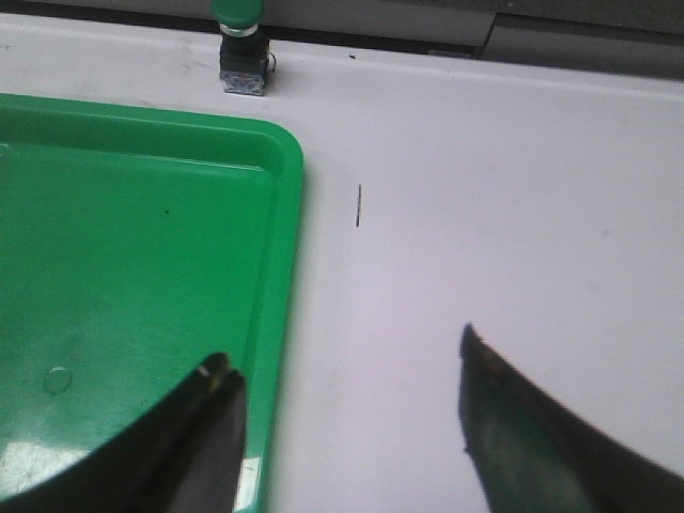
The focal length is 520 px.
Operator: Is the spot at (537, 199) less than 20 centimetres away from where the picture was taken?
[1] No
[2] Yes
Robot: 1
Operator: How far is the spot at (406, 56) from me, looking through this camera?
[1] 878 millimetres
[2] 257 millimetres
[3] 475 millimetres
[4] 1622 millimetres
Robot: 3
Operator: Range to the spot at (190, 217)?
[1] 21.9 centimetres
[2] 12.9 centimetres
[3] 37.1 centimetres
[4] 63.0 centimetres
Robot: 3
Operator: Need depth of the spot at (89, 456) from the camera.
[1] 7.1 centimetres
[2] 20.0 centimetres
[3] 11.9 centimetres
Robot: 1
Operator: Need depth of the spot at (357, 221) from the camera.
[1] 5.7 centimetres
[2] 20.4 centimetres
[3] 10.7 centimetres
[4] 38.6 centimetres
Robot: 4
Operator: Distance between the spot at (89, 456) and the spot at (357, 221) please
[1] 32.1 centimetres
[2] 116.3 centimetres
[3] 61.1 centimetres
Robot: 1
